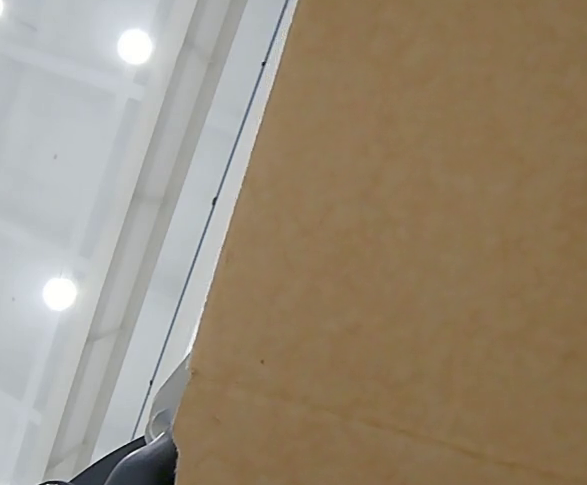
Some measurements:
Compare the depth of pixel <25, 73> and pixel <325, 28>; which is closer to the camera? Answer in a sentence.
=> That's pixel <325, 28>.
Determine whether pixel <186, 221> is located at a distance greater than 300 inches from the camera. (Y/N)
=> N
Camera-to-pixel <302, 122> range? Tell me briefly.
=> Approximately 2.6 inches.
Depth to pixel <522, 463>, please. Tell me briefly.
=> Depth: 2.0 inches.
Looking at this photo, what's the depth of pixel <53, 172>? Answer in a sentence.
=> It's about 134.0 inches away.
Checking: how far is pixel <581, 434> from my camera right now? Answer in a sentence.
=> It's 2.0 inches away.
